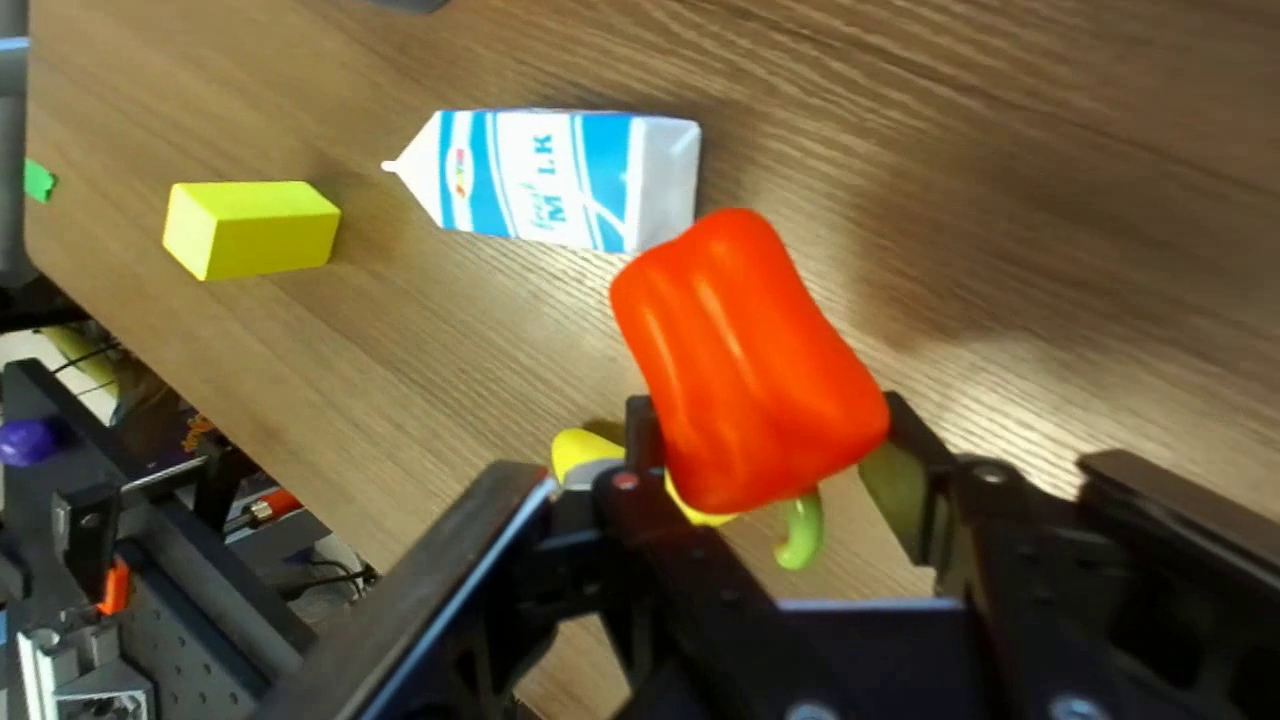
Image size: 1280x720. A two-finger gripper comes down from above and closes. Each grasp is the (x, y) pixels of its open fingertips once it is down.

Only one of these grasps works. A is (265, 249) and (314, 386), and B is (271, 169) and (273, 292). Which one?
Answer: B

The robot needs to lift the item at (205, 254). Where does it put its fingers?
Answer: [[210, 176], [312, 281]]

